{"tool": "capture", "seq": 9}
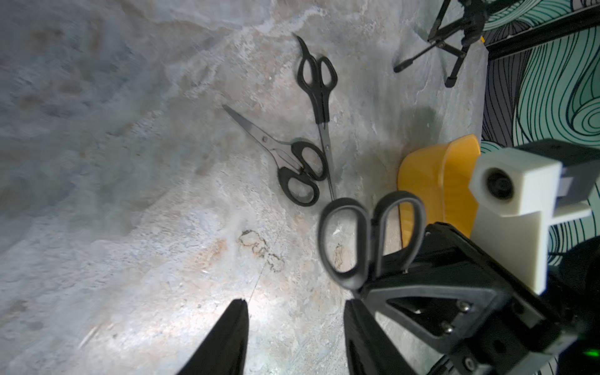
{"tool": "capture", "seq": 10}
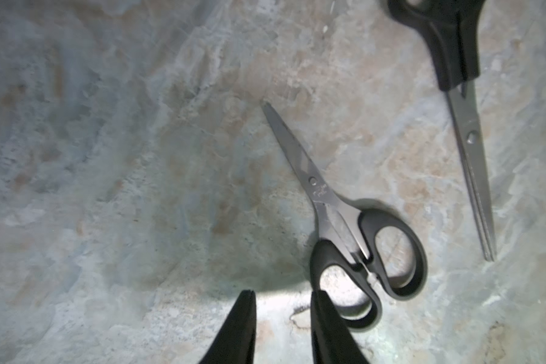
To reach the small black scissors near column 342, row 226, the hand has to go right.
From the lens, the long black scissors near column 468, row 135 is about 10.3 cm away.
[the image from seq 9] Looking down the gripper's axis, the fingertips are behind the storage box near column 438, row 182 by 18.1 cm.
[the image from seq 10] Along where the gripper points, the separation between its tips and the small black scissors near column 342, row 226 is 2.4 cm.
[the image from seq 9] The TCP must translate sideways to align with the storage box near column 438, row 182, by 18.1 cm to the right.
